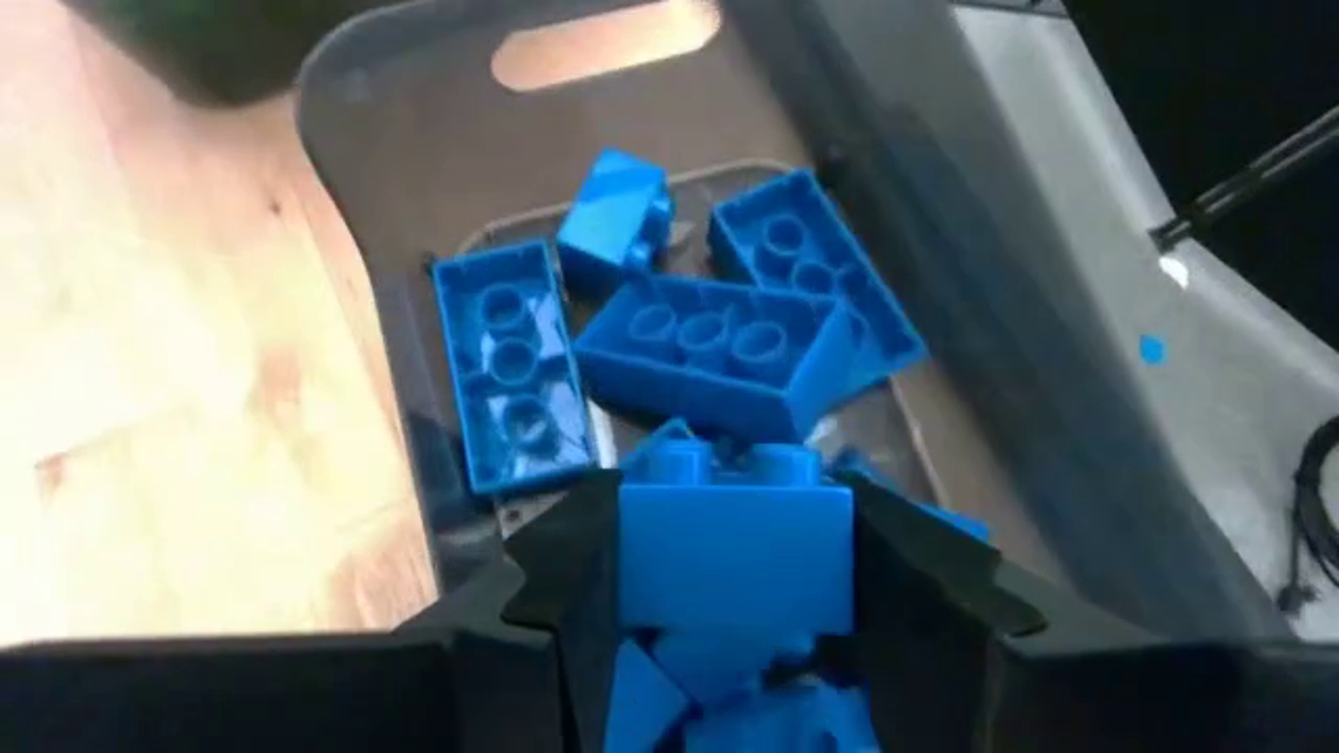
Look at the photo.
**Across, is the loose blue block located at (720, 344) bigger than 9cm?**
No

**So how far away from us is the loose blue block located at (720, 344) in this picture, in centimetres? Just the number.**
16.4

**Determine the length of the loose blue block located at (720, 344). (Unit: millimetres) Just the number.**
68

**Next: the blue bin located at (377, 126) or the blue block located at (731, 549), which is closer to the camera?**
blue block

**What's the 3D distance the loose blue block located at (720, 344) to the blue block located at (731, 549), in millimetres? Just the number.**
82

